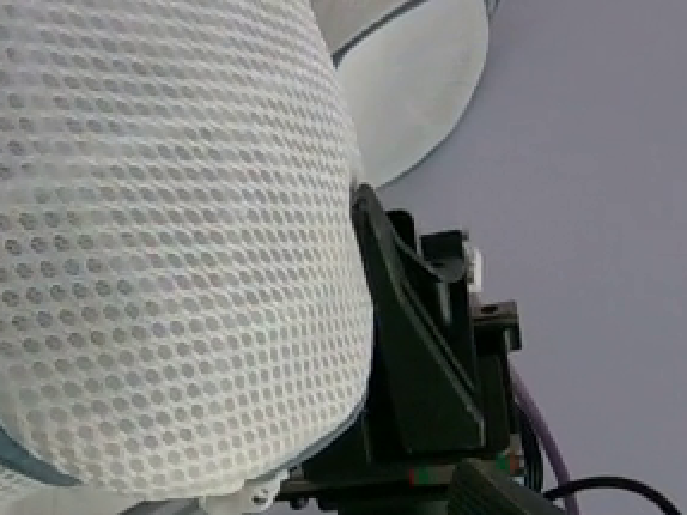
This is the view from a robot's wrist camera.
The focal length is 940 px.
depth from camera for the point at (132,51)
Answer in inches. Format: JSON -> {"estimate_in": 6.9}
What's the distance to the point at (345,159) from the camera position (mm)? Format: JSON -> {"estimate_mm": 232}
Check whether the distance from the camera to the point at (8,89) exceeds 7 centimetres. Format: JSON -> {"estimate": true}
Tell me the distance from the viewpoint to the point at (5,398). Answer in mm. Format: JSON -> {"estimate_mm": 152}
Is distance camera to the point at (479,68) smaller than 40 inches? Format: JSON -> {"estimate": true}
